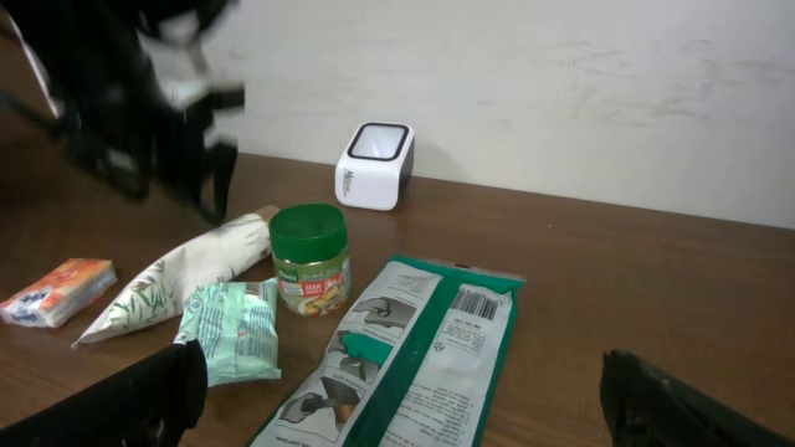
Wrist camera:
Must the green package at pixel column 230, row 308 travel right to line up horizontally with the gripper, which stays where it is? yep
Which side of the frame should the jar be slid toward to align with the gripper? right
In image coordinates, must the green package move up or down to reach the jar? up
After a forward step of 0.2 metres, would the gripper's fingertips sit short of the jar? yep
